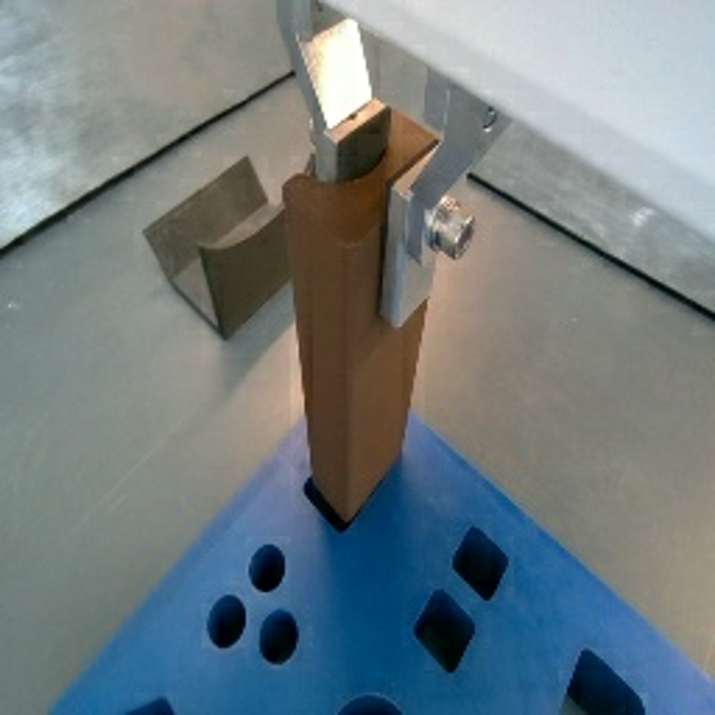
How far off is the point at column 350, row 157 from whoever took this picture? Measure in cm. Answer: 12.9
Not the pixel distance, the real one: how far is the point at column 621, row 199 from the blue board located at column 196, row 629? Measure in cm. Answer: 43.1
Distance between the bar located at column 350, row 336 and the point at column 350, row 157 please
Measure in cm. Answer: 4.2
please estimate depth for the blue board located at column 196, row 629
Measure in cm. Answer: 21.0
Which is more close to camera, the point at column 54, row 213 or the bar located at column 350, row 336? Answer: bar located at column 350, row 336
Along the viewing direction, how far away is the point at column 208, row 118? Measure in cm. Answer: 54.7
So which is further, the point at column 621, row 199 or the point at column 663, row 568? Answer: point at column 621, row 199
